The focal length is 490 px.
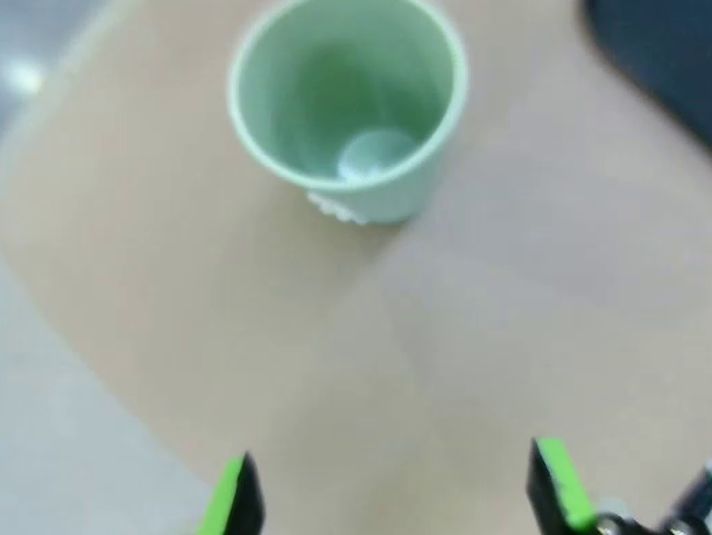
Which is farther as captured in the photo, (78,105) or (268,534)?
(78,105)

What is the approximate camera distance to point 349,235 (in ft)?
1.08

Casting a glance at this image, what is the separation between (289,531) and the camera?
1.065ft

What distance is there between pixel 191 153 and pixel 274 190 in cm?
7.4

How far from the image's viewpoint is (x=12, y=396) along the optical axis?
25.11 inches

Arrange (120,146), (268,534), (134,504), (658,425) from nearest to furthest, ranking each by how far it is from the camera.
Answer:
(658,425), (268,534), (120,146), (134,504)

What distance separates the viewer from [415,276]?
321 mm

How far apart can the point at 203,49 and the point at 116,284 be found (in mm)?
195

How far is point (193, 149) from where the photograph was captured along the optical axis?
348 mm

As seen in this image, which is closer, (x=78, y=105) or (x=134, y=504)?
(x=78, y=105)

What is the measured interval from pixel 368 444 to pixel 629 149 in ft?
0.90

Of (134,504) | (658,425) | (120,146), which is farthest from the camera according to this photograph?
(134,504)

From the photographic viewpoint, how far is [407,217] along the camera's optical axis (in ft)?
1.06

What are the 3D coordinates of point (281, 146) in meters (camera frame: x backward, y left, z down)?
(-0.236, 0.036, -0.059)

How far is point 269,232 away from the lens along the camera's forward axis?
33.6 centimetres

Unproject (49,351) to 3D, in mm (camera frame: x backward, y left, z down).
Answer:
(-629, 453, 118)

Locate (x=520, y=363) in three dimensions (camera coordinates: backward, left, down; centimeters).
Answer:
(-30.8, -10.8, 6.2)

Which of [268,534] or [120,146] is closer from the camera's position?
[268,534]

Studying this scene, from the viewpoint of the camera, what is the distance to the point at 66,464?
613 mm

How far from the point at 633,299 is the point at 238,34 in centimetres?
34.7

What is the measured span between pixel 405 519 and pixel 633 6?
16.54 inches

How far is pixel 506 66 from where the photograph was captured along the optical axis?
1.046 ft

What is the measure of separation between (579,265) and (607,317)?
0.132ft
